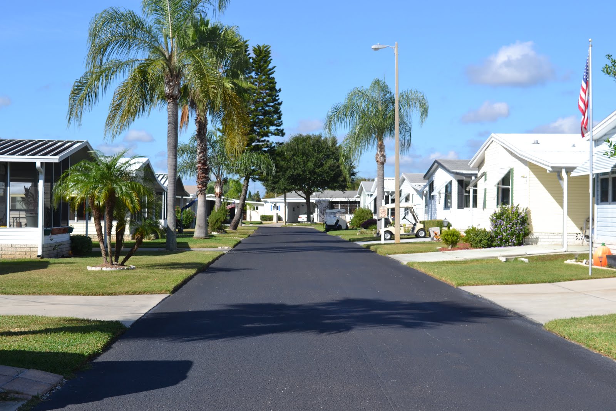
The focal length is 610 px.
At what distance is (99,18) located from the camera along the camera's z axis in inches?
856

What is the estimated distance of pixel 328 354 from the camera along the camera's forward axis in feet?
24.7

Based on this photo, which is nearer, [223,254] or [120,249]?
[120,249]

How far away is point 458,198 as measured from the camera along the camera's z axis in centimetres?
3341

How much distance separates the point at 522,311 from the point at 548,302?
1245 millimetres

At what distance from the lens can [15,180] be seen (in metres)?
19.9

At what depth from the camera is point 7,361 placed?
21.7ft

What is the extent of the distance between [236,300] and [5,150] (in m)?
11.7

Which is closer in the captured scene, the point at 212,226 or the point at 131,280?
the point at 131,280

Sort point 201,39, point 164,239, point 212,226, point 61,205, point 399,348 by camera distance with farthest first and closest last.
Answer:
1. point 212,226
2. point 164,239
3. point 201,39
4. point 61,205
5. point 399,348

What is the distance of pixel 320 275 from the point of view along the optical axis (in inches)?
647

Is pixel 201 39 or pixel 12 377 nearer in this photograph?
pixel 12 377

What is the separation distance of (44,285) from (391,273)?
887 centimetres

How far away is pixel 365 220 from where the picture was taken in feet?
158

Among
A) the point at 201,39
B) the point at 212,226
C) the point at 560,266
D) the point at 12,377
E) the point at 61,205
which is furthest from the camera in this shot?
the point at 212,226

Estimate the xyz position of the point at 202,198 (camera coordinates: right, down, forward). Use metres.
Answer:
(-6.03, -0.37, 35.03)

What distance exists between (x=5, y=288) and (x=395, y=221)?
19569 millimetres

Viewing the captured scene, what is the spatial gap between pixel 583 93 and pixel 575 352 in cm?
1033

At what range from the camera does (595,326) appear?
29.8ft

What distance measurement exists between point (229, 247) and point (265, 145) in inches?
847

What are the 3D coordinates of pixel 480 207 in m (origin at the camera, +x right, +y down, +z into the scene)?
(8.13, 0.07, 28.88)

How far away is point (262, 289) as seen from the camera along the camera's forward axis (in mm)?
13570

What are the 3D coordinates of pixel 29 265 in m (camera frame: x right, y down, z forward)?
(-7.79, 1.69, 17.09)
